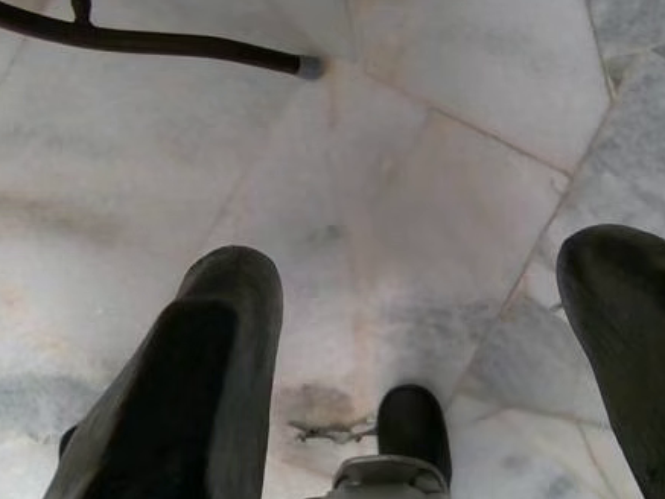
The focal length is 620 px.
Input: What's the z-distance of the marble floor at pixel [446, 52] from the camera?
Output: 66.4 centimeters
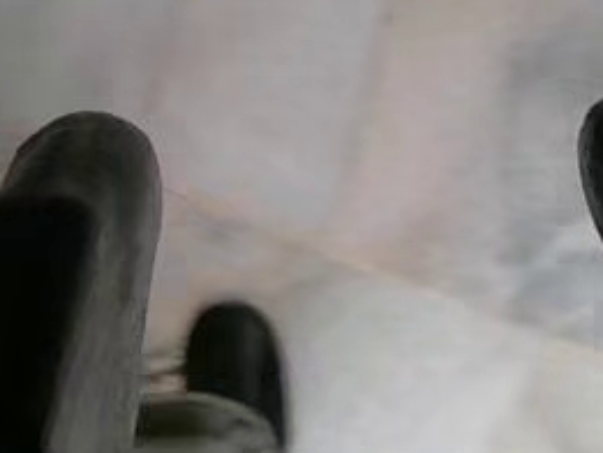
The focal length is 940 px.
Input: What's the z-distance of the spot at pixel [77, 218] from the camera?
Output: 7.1 centimeters
